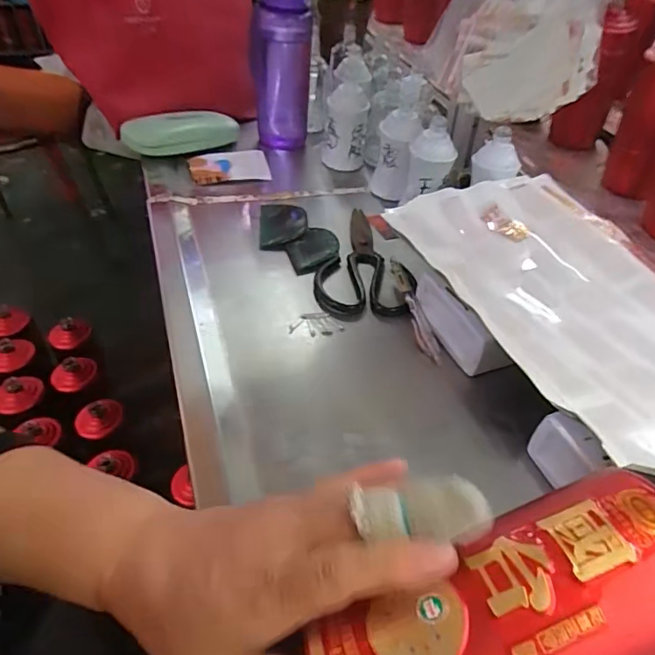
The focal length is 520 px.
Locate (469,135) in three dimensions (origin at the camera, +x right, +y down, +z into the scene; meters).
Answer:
(0.179, -0.241, 0.638)

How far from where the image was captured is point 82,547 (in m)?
0.247

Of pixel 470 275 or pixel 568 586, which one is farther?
pixel 470 275

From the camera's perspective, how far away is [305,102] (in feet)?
2.706

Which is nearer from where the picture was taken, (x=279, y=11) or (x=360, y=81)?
(x=279, y=11)

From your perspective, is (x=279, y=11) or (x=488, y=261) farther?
(x=279, y=11)

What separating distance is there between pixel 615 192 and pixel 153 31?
2.074 feet

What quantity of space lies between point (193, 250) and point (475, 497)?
43.6 centimetres

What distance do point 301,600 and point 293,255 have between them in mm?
399

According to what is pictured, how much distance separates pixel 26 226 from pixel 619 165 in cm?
172.6

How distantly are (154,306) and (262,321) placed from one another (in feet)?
4.835

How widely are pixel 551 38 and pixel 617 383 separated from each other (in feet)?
1.111

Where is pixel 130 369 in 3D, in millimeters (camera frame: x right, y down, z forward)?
(-424, 94, 1160)

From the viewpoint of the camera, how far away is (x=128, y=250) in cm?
174.3

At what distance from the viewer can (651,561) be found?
0.192 meters

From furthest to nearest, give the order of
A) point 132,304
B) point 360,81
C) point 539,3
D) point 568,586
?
point 132,304 → point 360,81 → point 539,3 → point 568,586

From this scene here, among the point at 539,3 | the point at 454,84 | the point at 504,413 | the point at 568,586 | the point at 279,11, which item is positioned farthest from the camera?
the point at 279,11

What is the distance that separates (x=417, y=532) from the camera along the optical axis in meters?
0.203

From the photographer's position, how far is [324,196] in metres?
0.668

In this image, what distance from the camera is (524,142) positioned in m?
0.791

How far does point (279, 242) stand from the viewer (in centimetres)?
57.0

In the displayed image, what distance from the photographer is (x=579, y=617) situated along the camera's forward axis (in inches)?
7.37

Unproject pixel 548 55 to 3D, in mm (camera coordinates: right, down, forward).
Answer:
(219, -268, 496)
